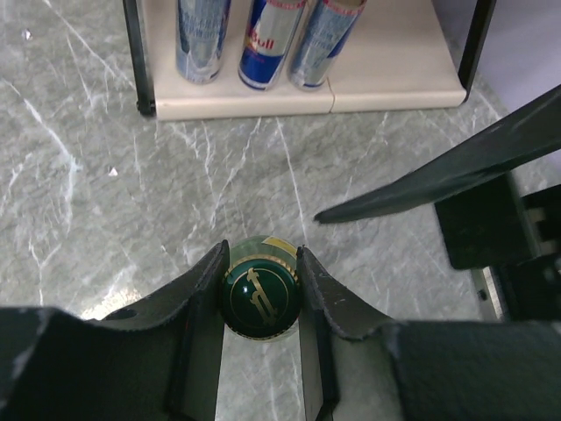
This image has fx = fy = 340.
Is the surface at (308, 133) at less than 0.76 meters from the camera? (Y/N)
Y

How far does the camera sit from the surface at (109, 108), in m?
0.405 meters

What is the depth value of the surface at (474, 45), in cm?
50.6 centimeters

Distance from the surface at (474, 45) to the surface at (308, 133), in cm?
29.2 centimeters

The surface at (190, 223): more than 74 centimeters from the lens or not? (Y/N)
N

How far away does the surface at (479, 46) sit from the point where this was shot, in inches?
19.8 inches

